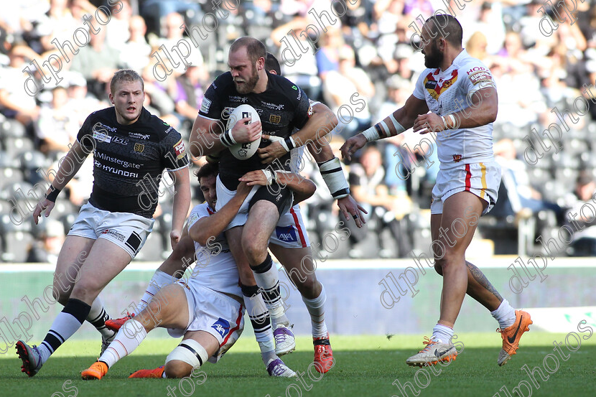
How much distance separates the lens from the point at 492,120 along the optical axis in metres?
5.47

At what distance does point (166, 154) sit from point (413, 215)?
252 inches

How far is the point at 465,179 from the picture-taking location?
18.8ft

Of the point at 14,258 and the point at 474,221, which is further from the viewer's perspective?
the point at 14,258

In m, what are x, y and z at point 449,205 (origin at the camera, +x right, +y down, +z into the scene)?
(1.14, 0.05, 5.70)

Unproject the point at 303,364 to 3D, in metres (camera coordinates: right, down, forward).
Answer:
(0.05, 1.41, 6.50)

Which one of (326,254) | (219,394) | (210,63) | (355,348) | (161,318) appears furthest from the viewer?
(210,63)

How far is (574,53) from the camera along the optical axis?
661 inches

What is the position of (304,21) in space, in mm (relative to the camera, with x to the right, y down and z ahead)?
(124, -3212, 13866)

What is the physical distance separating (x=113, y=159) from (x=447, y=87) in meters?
2.63

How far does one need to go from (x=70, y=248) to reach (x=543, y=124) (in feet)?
36.4

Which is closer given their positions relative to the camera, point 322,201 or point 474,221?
point 474,221

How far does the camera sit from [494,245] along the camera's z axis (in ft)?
42.7

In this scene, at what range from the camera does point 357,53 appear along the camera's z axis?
1448 centimetres

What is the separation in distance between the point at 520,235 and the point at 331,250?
134 inches

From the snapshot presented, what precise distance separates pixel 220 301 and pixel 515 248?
866 cm

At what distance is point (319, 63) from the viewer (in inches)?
521

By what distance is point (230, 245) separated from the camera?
543 cm

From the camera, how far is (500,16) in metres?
16.6

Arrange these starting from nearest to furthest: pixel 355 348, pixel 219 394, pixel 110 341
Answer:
1. pixel 219 394
2. pixel 110 341
3. pixel 355 348

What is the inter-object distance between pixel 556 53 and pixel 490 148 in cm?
1164

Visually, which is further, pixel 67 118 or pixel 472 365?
pixel 67 118

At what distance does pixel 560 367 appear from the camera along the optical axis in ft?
19.6
